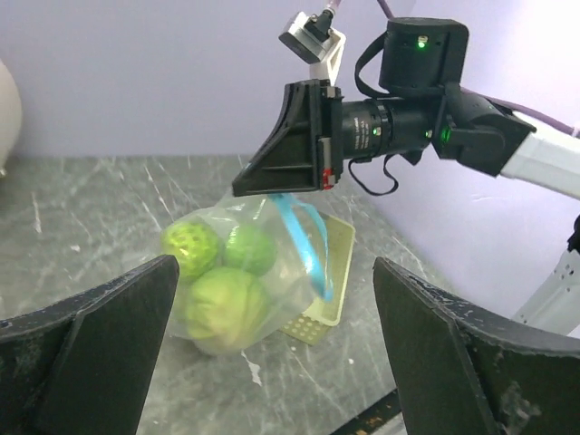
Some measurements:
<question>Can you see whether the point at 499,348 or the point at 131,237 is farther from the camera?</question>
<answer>The point at 131,237.</answer>
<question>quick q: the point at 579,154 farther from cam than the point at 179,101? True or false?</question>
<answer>False.</answer>
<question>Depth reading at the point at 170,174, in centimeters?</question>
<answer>83.0 centimeters.</answer>
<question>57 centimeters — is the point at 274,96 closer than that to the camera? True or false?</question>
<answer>False.</answer>
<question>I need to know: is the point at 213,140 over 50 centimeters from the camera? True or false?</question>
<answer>True.</answer>
